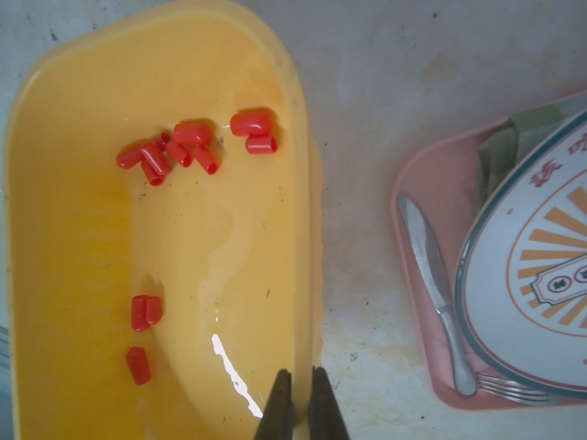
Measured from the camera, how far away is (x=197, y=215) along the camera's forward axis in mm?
165

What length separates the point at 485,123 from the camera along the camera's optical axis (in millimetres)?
148

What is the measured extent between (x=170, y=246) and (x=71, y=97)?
0.09 m

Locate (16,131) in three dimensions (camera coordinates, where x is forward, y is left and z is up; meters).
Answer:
(0.122, 0.129, 0.038)

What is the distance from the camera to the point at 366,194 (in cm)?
17.6

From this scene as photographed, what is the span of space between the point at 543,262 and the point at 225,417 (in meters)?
0.23

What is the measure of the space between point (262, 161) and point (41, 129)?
108 millimetres

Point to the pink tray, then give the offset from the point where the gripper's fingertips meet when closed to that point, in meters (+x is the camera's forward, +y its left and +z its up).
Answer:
[431, 171], offset (0.065, -0.085, 0.084)

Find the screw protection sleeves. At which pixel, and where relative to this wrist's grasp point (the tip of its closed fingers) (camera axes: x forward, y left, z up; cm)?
(191, 134), offset (5.8, 6.4, 10.2)

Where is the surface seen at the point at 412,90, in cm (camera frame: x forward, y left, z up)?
(15.1, -7.2, 7.3)

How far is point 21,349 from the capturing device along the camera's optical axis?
12.9cm

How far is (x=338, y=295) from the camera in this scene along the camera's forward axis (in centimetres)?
20.9

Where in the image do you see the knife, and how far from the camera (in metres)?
(423, 243), 0.173 metres

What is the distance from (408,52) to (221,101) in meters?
0.11

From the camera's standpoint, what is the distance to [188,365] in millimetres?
177

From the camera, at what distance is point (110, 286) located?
0.17 meters

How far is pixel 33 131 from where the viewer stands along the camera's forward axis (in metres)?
0.13

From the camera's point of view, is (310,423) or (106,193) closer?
(310,423)

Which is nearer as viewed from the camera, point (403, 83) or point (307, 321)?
point (307, 321)

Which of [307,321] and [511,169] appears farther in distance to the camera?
[511,169]

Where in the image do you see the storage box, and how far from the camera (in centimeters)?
(69, 228), 14.6 centimeters

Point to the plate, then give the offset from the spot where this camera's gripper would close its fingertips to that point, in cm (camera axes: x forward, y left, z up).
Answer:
(564, 334), offset (7.3, -19.0, -2.1)
